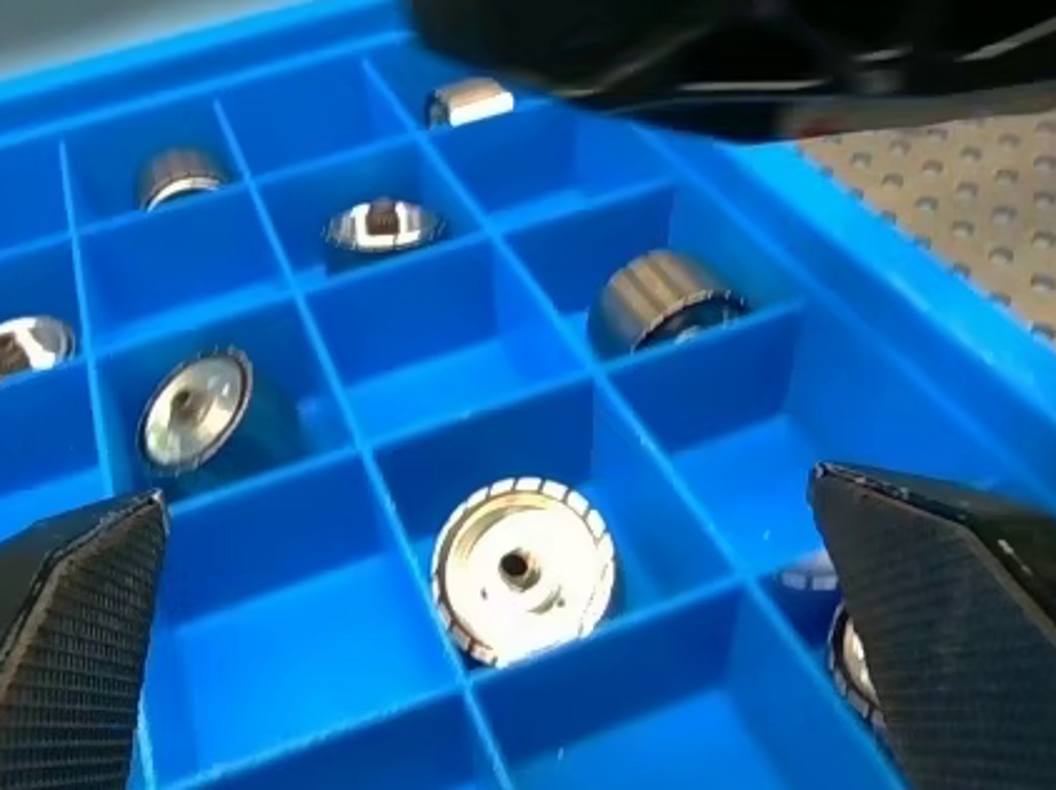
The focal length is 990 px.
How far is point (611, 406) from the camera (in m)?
0.206
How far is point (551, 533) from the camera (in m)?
0.203
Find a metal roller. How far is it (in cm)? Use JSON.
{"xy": [661, 296], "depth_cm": 23.1}
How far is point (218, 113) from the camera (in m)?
0.307
